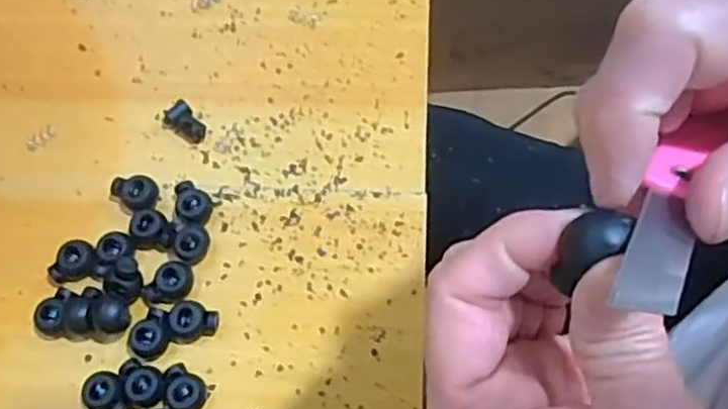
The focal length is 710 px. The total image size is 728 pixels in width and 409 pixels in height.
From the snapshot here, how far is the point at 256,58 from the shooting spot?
0.381 m

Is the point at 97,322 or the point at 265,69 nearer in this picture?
the point at 97,322

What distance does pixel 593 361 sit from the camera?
166mm

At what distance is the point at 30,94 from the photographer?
0.377 meters

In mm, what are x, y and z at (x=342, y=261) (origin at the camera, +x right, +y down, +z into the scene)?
(-10, 27, 338)

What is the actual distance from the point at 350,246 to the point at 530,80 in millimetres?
649

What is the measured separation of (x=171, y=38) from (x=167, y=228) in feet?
0.375

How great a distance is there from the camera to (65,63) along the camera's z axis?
38.5 centimetres

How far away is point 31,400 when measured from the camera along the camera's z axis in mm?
317

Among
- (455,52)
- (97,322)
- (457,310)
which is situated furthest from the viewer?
(455,52)

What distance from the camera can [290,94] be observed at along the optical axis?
0.372 m

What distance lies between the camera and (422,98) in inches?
14.48

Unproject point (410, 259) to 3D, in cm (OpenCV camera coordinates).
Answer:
(2.2, 2.6, 33.6)

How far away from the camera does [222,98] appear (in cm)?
37.2

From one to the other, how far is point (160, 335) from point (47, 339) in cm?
5.6

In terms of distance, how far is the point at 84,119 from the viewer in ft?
1.217

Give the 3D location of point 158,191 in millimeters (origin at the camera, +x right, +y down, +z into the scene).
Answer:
(-101, -6, 350)

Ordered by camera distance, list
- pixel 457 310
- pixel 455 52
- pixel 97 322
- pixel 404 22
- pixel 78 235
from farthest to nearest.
pixel 455 52, pixel 404 22, pixel 78 235, pixel 97 322, pixel 457 310

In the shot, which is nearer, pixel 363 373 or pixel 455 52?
pixel 363 373

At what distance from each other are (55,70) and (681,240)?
0.337 m

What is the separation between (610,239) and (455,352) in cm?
4.4

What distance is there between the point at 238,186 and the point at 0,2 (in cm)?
18.3

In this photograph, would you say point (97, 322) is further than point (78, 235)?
No
